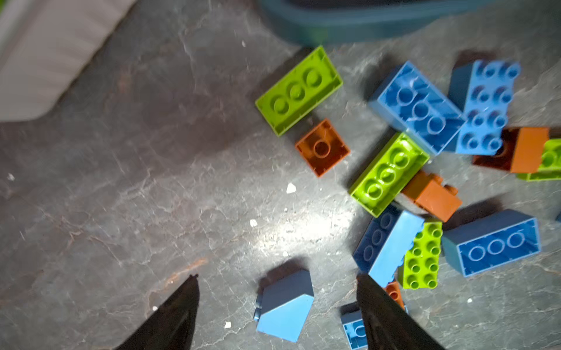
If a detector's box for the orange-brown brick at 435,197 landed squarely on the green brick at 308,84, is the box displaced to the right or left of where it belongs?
left
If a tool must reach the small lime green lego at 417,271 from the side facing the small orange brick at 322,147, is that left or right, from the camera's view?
left
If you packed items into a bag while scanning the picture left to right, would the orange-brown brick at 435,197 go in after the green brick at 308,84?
yes
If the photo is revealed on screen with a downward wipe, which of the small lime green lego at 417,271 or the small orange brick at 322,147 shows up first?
the small orange brick
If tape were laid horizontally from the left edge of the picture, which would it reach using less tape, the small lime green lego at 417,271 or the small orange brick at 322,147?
the small orange brick
